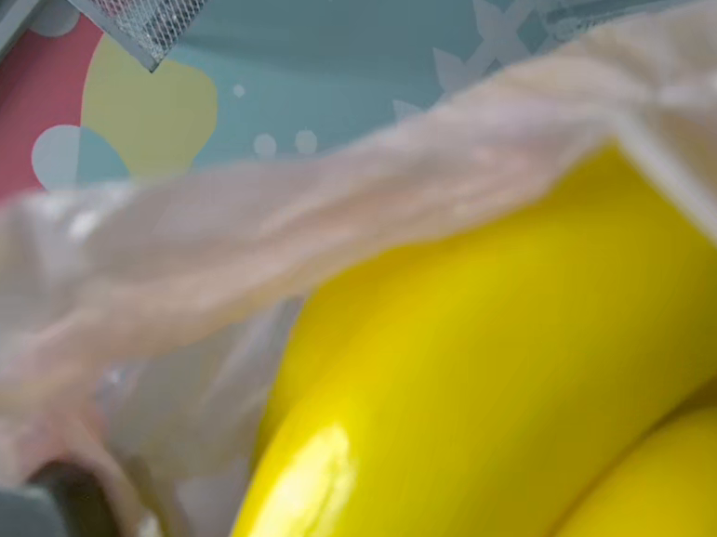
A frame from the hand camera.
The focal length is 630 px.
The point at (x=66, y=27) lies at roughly 54.8 centimetres from the camera.
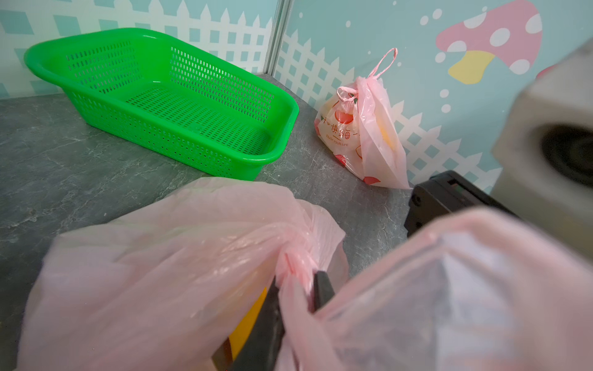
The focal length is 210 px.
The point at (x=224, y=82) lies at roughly 49.2 centimetres from the camera.
